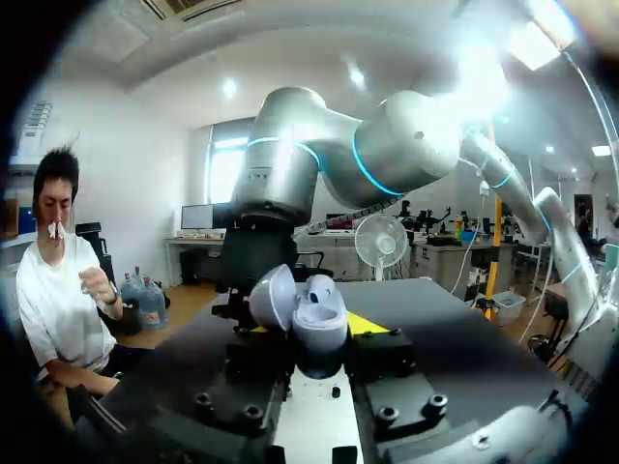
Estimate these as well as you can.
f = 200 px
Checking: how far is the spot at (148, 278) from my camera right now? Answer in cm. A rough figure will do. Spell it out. One hundred thirty-seven centimetres
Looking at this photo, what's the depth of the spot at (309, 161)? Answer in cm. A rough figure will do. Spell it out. Twenty-two centimetres
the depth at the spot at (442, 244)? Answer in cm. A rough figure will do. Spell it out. One hundred forty-two centimetres
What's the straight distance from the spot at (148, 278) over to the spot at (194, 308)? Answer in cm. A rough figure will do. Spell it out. Sixty-four centimetres
